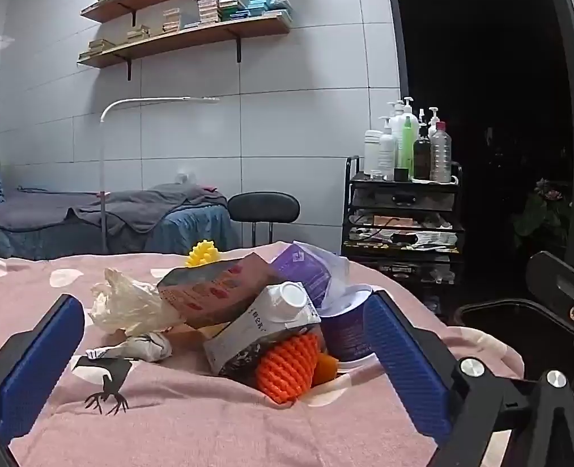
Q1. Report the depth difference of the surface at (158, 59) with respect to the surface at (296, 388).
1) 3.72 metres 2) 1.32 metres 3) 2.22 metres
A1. 2

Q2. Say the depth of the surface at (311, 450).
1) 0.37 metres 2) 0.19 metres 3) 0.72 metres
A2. 2

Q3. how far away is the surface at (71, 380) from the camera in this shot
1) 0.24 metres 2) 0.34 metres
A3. 1

